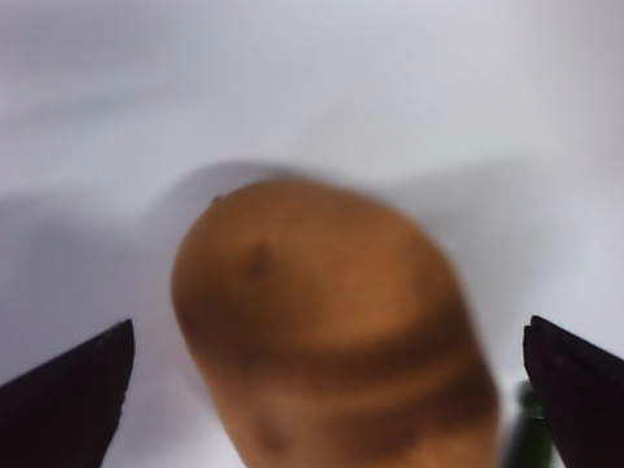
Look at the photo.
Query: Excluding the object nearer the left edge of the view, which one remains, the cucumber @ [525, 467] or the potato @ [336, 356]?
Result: the cucumber
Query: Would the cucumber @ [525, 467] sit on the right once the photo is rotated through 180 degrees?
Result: no
